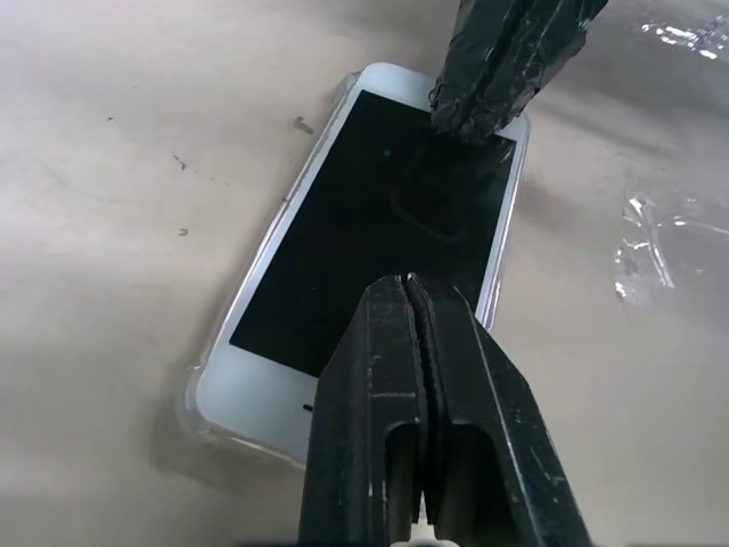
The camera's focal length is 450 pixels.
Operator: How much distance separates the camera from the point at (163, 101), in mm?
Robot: Maybe 134 mm.
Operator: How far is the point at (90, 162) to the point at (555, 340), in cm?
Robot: Close to 13.1 cm.
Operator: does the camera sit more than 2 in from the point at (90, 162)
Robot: Yep
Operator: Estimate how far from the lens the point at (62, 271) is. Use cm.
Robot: It's roughly 10.4 cm from the lens.
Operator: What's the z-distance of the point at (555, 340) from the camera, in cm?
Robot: Its depth is about 11.4 cm.
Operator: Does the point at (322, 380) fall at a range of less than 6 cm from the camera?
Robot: Nope
